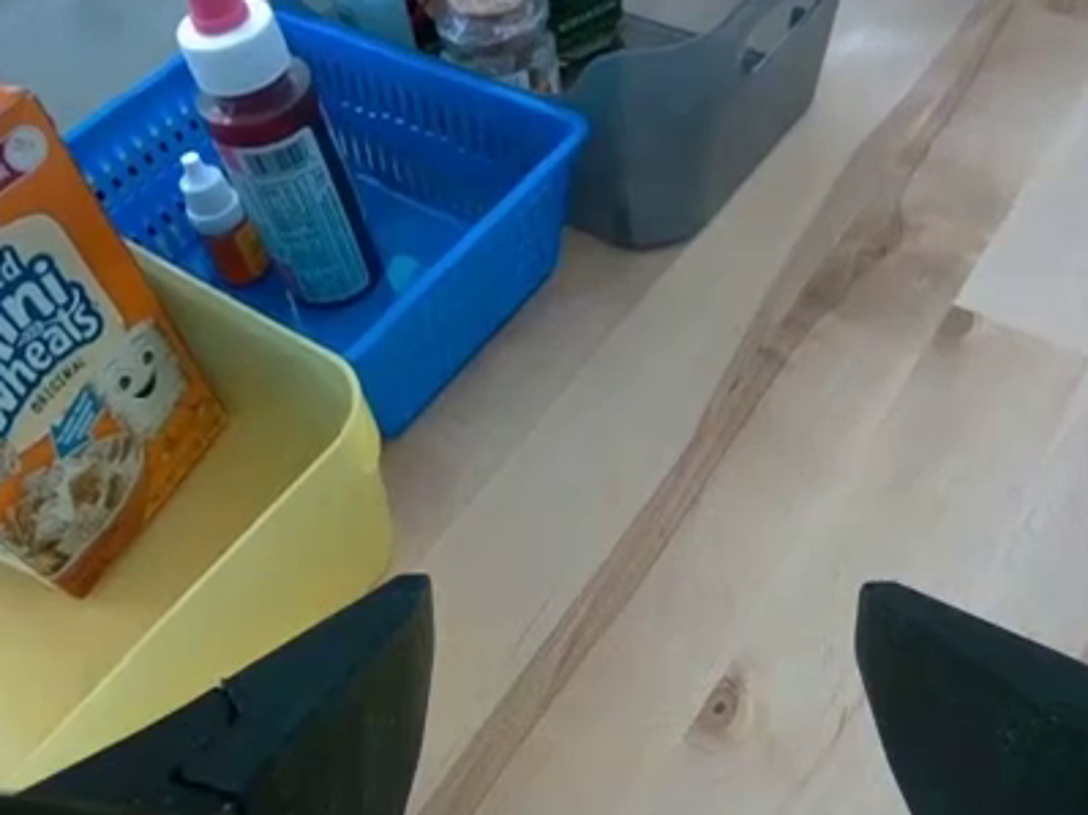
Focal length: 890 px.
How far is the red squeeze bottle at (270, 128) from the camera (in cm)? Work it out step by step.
Real size ~ 3.2 cm
Edge pixels: (219, 148), (321, 110)
Size in pixels = sqrt((321 - 219)**2 + (148 - 110)**2) = 109 px
Distance from the camera = focal length * real size / size in pixels = 890 * 3.2 / 109 = 26.1 cm
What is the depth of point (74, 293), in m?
0.215
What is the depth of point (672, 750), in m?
0.217
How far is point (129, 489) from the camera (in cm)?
25.3
